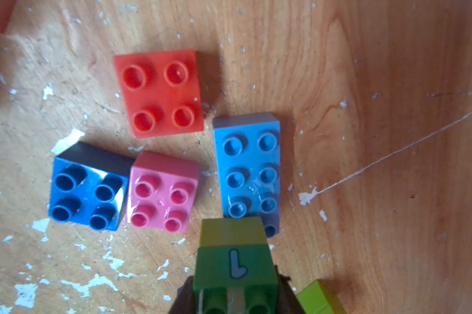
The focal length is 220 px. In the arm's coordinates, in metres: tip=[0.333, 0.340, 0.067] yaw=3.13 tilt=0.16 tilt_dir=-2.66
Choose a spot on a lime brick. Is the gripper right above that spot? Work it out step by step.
Lime brick: pixel (223, 232)
Spot straight below the gripper: (237, 289)
Offset right in the picture ≈ -0.004 m
Offset up in the picture ≈ 0.016 m
Picture right, in the arm's axes = (cos(yaw), sin(yaw)) = (cos(3.13), sin(3.13)) = (-1.000, 0.012)
Picture up, in the arm's axes = (-sin(yaw), cos(yaw)) = (-0.012, -1.000)
Move = offset right × picture right + offset up × picture up = -0.004 × (-1.000, 0.012) + 0.016 × (-0.012, -1.000) = (0.004, -0.016) m
New position = tip + move = (0.333, 0.340) + (0.004, -0.016) = (0.337, 0.324) m
Length of the move = √(0.004² + (-0.016)²) = 0.016 m
Lined up (within 0.02 m)? 0.016 < 0.02, so yes
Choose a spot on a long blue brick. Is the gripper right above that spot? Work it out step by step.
Long blue brick: pixel (247, 135)
Spot straight below the gripper: (237, 289)
Offset right in the picture ≈ 0.008 m
Offset up in the picture ≈ 0.056 m
Picture right, in the arm's axes = (cos(yaw), sin(yaw)) = (cos(3.13), sin(3.13)) = (-1.000, 0.012)
Picture up, in the arm's axes = (-sin(yaw), cos(yaw)) = (-0.012, -1.000)
Move = offset right × picture right + offset up × picture up = 0.008 × (-1.000, 0.012) + 0.056 × (-0.012, -1.000) = (-0.009, -0.056) m
New position = tip + move = (0.333, 0.340) + (-0.009, -0.056) = (0.324, 0.284) m
Length of the move = √((-0.009)² + (-0.056)²) = 0.057 m
Lined up (within 0.02 m)? 0.057 ≥ 0.02, so no
